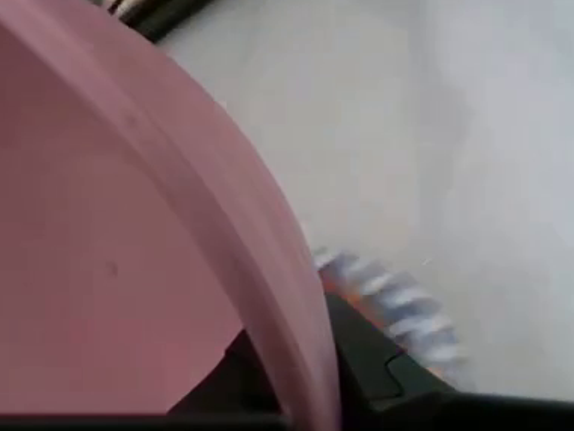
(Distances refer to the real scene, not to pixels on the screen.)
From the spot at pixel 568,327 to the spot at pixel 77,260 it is 27.6 cm.
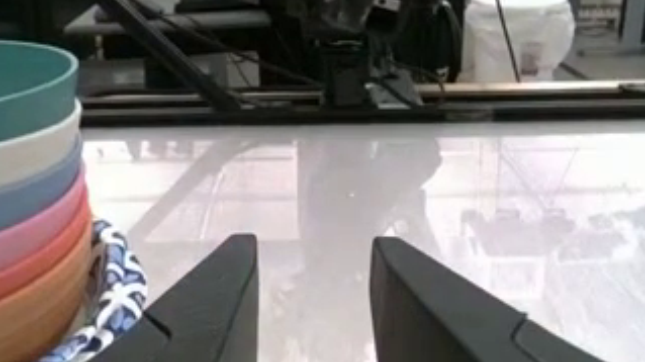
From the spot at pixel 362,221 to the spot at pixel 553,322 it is 17.4 cm.
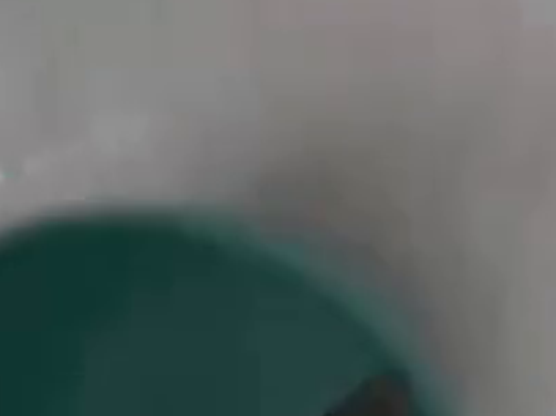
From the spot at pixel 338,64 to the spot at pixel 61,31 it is 8.1 cm.
